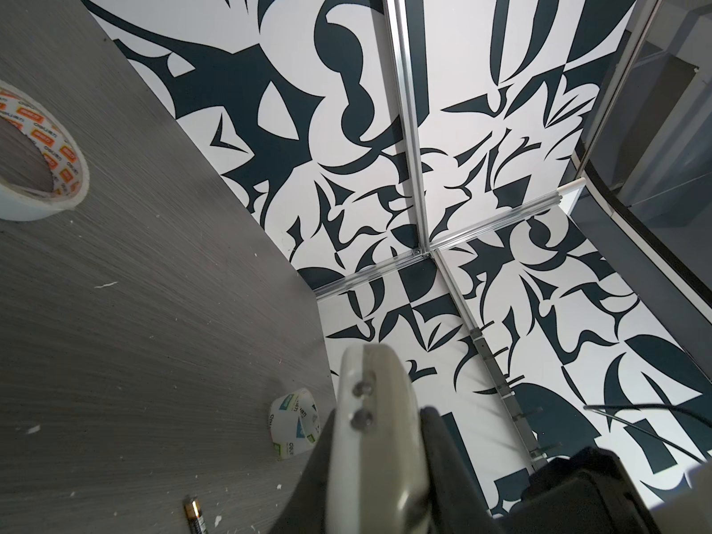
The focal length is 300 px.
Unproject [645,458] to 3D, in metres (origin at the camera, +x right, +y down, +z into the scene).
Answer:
(0.684, 0.423, 0.660)

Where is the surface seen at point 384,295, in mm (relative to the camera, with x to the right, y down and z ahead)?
(105, 90, 1039)

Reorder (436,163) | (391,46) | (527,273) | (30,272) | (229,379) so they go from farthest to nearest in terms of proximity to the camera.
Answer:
(527,273) → (436,163) → (391,46) → (229,379) → (30,272)

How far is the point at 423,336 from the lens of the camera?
0.94 metres

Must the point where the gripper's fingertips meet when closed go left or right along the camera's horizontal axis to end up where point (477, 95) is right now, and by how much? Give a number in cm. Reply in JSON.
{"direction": "right", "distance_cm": 27.6}

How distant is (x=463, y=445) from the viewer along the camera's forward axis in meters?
0.78

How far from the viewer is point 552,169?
932 mm

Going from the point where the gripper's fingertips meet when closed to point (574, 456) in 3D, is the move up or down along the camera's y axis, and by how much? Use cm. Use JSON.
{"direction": "down", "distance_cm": 4.5}

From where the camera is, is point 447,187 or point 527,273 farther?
point 527,273

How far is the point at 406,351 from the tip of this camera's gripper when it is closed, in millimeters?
871

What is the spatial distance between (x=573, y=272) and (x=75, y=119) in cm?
115.2

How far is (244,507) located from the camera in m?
0.36

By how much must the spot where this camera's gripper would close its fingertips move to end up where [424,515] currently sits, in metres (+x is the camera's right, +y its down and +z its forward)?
(0.006, -0.001, -0.035)

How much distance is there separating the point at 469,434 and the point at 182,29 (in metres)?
0.99

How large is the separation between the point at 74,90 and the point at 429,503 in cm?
46.0

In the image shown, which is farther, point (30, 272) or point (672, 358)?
point (672, 358)

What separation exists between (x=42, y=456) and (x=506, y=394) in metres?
0.85

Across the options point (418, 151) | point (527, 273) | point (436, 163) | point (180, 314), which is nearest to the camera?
point (180, 314)

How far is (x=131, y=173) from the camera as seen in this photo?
14.54 inches

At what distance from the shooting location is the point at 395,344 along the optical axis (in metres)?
0.95

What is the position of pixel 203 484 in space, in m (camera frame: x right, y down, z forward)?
(-0.150, 0.203, 0.321)

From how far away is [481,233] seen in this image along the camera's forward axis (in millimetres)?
1052

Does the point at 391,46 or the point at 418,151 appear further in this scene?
the point at 418,151

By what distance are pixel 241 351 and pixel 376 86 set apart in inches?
20.43

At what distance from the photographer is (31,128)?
263mm

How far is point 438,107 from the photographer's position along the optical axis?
25.73 inches

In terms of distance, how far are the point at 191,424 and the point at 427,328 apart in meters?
0.74
